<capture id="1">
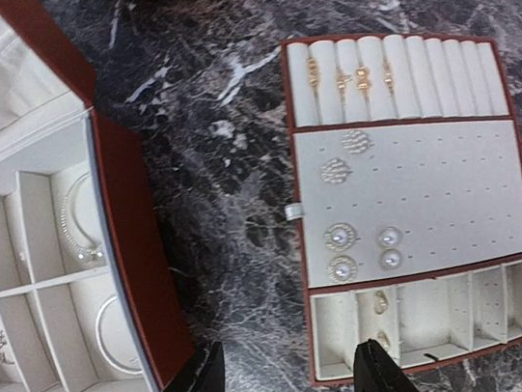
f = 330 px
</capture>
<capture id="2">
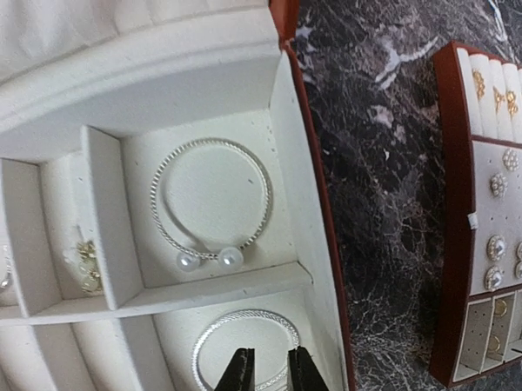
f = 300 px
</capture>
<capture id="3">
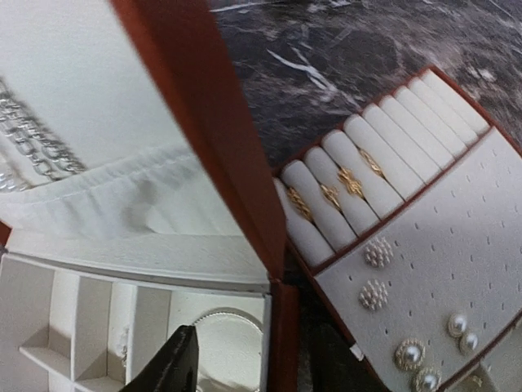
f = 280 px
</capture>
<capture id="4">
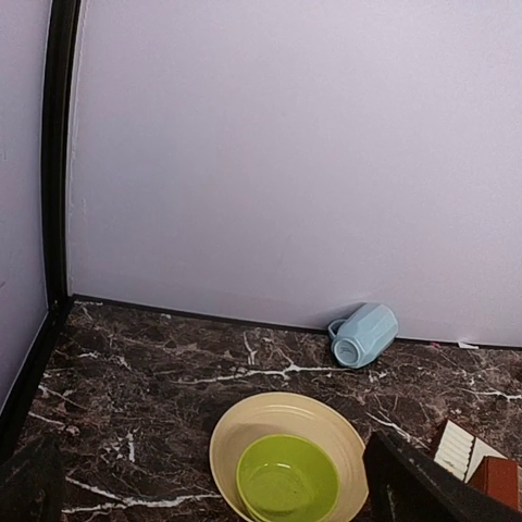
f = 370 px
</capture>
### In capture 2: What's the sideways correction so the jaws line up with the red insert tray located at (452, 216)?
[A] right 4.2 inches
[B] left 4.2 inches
A

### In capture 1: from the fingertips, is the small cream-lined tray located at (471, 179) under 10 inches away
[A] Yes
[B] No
A

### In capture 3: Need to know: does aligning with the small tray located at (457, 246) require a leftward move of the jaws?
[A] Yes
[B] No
B

